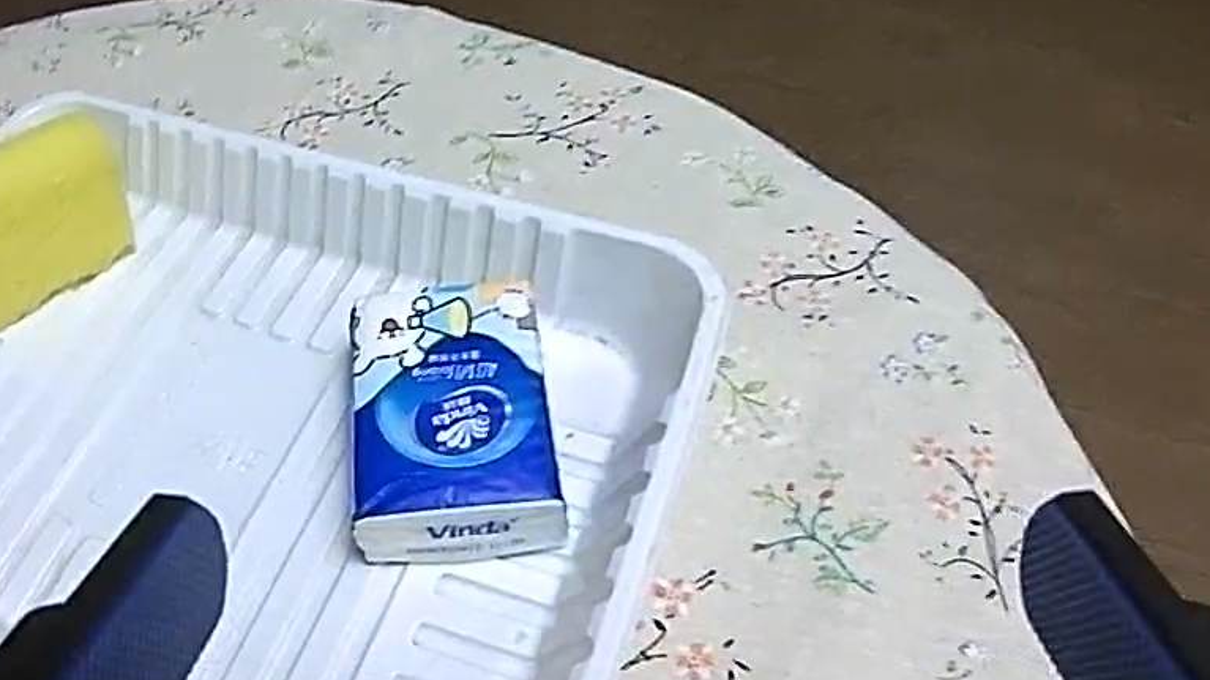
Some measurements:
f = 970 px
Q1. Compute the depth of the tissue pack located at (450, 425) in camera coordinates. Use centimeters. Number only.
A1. 23.4

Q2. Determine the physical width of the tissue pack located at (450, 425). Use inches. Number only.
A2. 2.0

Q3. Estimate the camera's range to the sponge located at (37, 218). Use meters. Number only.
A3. 0.266

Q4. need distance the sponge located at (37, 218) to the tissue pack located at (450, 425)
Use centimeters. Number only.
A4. 15.4

